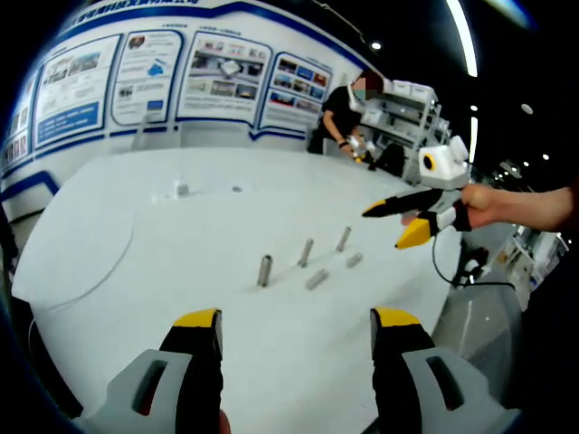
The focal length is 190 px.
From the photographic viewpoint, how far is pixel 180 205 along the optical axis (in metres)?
0.40

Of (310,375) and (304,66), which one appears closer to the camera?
(310,375)

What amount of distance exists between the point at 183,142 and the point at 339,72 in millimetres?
2658

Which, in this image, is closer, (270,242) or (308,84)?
(270,242)

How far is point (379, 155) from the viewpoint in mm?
2400

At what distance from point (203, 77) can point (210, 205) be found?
74.69 inches

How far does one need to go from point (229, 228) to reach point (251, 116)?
2110 millimetres

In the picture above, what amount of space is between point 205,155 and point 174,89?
4.544 feet

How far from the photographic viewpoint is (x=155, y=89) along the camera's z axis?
3.862 feet

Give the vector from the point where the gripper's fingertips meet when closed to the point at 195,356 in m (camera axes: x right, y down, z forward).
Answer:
(-0.042, -0.005, -0.061)

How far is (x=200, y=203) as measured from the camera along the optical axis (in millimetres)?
434

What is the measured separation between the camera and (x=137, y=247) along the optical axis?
260mm

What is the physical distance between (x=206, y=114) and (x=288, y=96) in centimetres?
106.2

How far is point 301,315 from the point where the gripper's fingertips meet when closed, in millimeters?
155

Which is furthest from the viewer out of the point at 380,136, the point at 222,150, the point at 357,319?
the point at 380,136

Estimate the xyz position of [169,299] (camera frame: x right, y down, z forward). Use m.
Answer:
(-0.170, 0.108, 0.209)

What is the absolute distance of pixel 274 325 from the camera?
0.23m

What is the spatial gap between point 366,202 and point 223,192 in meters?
0.54

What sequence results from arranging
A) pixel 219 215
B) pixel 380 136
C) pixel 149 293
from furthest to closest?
pixel 380 136 > pixel 219 215 > pixel 149 293

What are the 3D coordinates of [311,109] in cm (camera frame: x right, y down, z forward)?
(26.5, -159.9, 241.6)

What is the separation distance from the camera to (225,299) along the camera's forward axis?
0.793 feet

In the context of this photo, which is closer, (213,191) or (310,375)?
(310,375)

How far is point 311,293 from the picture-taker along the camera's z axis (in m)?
0.29

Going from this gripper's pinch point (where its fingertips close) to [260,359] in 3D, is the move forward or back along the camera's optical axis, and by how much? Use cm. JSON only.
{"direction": "forward", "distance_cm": 6.5}

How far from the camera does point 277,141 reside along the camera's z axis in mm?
2436

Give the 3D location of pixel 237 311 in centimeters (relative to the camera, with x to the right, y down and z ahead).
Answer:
(-7.5, 12.1, 23.1)

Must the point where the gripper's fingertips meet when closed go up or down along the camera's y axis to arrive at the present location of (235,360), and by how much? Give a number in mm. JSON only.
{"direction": "down", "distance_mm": 101}
